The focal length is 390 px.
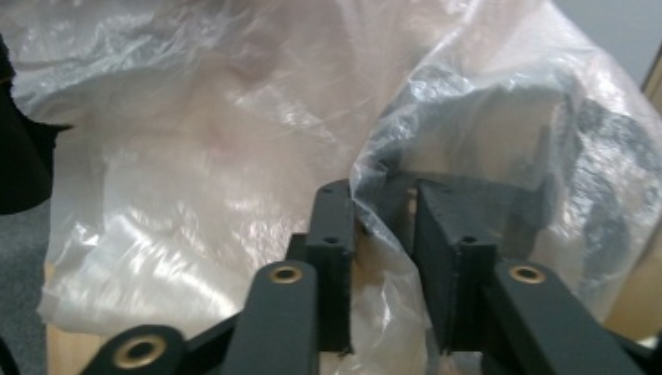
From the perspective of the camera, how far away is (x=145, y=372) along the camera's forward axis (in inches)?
2.11

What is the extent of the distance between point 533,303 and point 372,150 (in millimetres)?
55

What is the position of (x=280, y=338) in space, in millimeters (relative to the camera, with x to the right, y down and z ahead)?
(-7, 21, 55)

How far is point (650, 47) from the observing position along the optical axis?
116.7cm

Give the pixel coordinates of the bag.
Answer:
(193, 152)

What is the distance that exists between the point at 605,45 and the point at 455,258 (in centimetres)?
158.0

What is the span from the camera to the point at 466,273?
2.97 inches

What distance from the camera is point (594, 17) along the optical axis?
127.2cm

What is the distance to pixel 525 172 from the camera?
12.1 centimetres

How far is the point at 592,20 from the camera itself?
128.3 centimetres

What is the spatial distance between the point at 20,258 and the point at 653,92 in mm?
2147

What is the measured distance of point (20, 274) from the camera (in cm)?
128.4

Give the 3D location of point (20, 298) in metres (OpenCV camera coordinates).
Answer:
(-0.930, 0.334, 1.219)

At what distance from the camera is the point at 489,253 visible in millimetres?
74

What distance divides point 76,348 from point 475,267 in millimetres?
467

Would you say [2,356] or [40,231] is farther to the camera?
[40,231]

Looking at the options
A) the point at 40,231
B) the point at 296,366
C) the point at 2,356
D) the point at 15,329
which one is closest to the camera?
the point at 296,366

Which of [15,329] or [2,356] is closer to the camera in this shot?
[2,356]
